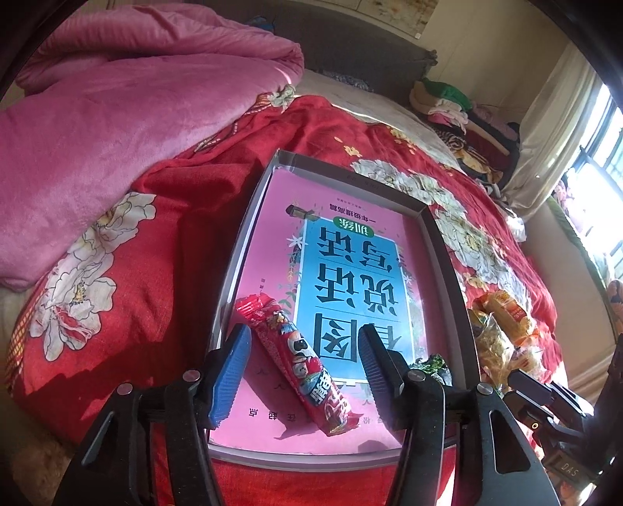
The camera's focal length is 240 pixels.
[request] From the camera, how far is the point at (437,246) in cm?
[reply] 27.2
[request] is the point at (254,245) behind the point at (363,337) depth-wise
[reply] Yes.
[request] The point at (363,337) is how far from the point at (120,246) in cm?
[reply] 21.3
[request] Which one is closer up, the point at (120,246) or the point at (326,101)?
[reply] point at (120,246)
[request] Measure how far the point at (254,245) and the point at (437,246) are from each other. Measure in cm.
[reply] 22.1
[request] camera to the point at (490,318) distance pls
Measure in cm.
[reply] 22.2
[request] How far off is the point at (236,192) from whoever took this picture in cm?
[reply] 21.6
